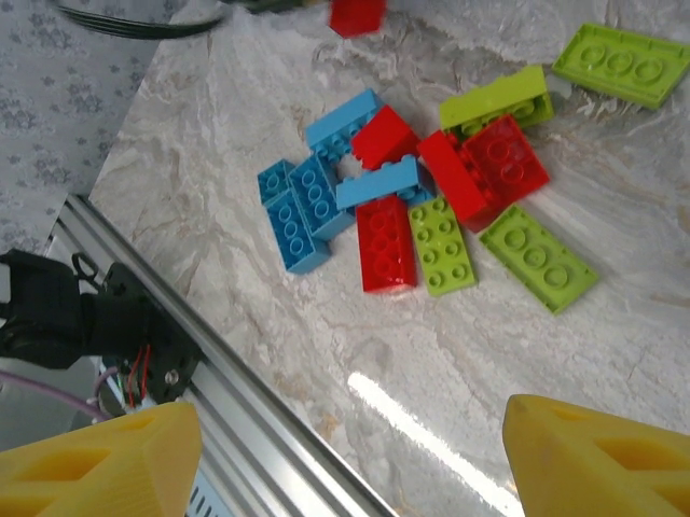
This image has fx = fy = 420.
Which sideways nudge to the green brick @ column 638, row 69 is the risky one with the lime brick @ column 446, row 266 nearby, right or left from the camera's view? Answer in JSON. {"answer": "left"}
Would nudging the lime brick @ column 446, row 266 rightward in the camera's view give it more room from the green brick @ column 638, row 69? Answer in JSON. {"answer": "no"}
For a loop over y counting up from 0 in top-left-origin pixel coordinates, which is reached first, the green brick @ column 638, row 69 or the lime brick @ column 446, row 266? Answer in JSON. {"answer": "the green brick"}
